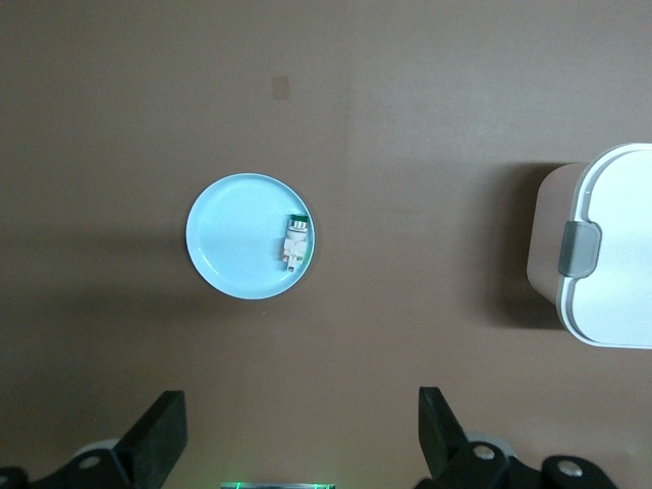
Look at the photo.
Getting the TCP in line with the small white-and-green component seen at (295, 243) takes 1.5 inches left and 1.4 inches up.
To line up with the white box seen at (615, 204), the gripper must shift right.
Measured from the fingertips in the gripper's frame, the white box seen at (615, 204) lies 12.9 inches right, 3.5 inches up and 10.9 inches forward.
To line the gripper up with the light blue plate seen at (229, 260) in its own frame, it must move 0.3 inches up.
